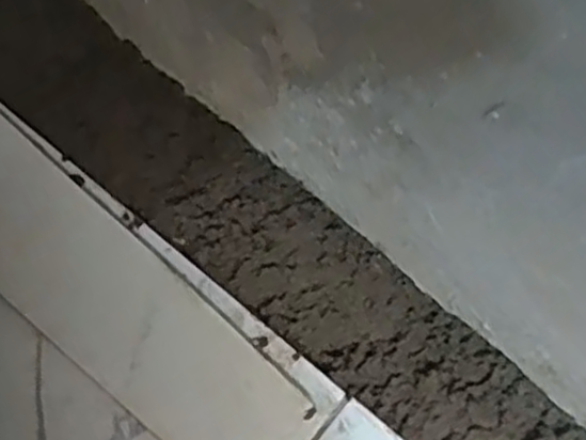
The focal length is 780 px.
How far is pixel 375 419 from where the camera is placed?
0.59m

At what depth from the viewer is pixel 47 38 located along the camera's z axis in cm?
66.1

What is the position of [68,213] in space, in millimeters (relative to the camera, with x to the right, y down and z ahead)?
(-178, -5, 606)

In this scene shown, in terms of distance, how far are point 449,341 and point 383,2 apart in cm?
33.8

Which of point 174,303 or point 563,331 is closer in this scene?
point 563,331

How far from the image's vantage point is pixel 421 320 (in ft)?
2.00

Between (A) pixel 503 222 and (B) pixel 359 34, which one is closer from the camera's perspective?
(B) pixel 359 34

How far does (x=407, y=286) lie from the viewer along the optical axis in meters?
0.61

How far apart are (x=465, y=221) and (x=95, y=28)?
1.271ft

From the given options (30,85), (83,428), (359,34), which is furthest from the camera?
(30,85)

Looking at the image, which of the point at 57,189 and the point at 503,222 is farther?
the point at 57,189

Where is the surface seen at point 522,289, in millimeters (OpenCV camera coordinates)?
(131, 40, 457)

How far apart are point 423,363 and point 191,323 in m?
0.18

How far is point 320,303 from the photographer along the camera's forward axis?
0.61 meters

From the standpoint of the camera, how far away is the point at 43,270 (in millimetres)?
593

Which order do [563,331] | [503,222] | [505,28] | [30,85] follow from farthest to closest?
[30,85], [563,331], [503,222], [505,28]

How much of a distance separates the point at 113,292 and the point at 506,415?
0.31 metres

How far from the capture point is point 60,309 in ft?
1.92

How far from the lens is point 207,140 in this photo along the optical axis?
25.00 inches

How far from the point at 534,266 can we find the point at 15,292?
15.02 inches

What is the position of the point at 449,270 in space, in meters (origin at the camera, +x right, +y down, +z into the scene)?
(0.101, 0.032, 0.512)

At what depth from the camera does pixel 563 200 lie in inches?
13.87

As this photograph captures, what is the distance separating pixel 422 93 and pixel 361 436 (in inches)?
12.12
